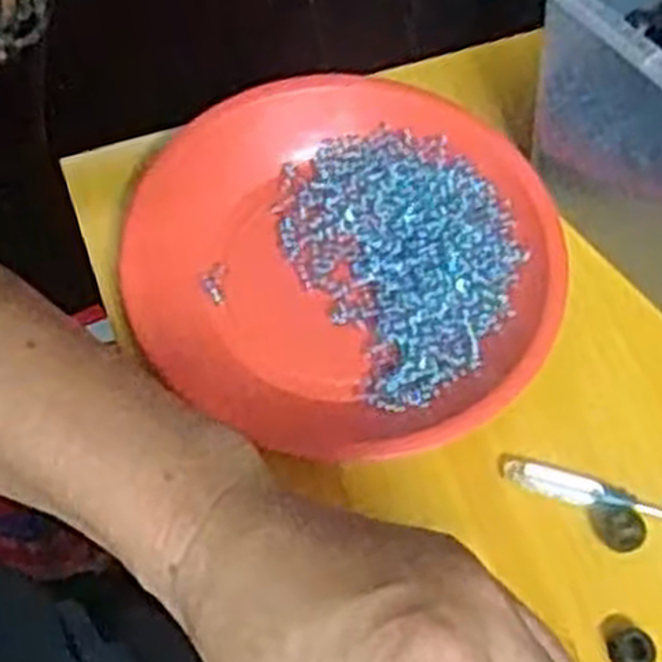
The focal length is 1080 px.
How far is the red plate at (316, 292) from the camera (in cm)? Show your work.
Endpoints: (118, 266), (568, 269)
Actual size ≈ 20.7 cm
Size in pixels = sqrt((568 - 118)^2 + (269 - 266)^2) = 450 px
Depth = focal length * actual size / size in pixels = 1080 * 20.7 / 450 = 49.7 cm
